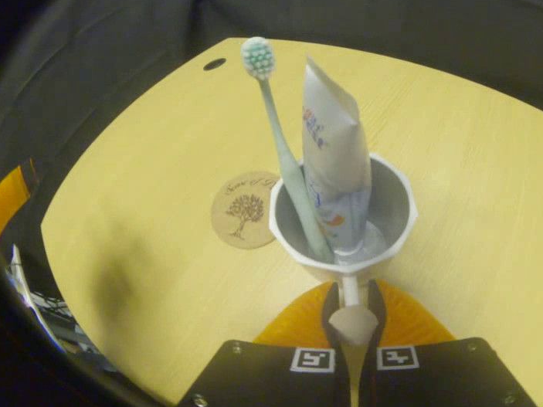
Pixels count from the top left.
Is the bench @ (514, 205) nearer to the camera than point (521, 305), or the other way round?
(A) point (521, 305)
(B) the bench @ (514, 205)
A
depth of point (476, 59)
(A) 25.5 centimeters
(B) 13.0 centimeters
A
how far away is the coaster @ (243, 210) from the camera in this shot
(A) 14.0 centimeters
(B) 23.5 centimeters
B
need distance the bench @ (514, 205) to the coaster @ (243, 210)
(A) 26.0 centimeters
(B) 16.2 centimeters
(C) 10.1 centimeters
A
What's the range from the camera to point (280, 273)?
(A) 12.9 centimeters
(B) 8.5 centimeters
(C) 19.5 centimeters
C
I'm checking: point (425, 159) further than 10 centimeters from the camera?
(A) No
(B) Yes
B
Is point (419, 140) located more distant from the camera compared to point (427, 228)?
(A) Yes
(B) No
A
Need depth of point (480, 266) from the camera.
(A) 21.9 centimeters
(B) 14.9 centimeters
B
